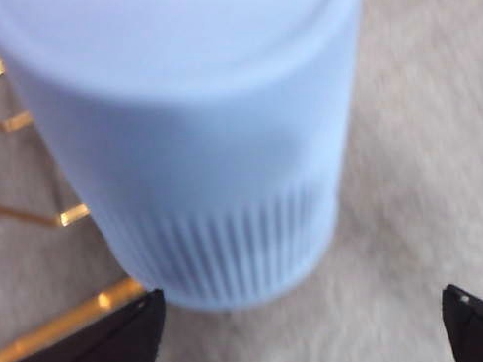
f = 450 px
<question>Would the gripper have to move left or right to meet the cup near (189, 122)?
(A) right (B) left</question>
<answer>(B) left</answer>
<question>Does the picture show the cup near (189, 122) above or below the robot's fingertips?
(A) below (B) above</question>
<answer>(B) above</answer>
